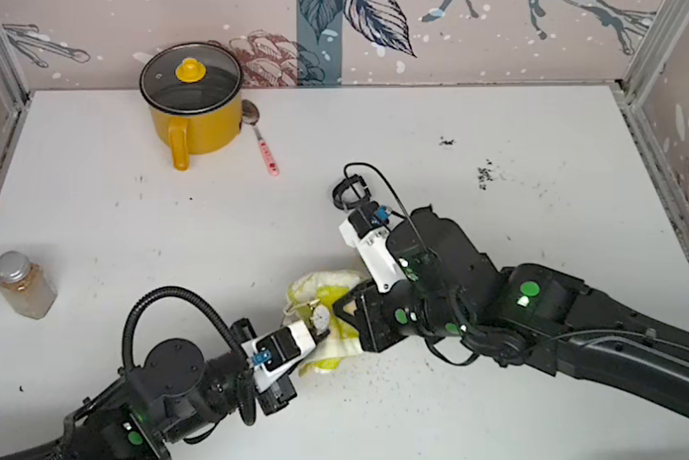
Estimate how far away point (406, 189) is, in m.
1.100
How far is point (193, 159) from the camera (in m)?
1.088
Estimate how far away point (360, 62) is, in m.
1.228
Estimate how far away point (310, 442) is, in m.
0.839
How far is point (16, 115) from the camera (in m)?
1.262
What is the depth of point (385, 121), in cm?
119.2
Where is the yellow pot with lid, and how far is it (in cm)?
(193, 102), 105.0 cm
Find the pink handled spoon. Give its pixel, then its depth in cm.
(251, 111), 118.5 cm
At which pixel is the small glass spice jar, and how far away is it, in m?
(24, 283), 0.881 m
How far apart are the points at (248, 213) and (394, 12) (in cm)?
44.1
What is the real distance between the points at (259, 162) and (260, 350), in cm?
52.3
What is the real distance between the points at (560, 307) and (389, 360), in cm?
40.7
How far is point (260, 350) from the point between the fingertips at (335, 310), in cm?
16.1
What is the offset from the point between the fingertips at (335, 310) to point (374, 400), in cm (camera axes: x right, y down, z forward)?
5.9, 14.6, 10.2
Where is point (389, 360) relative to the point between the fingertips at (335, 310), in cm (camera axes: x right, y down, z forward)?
8.4, 10.3, 13.4
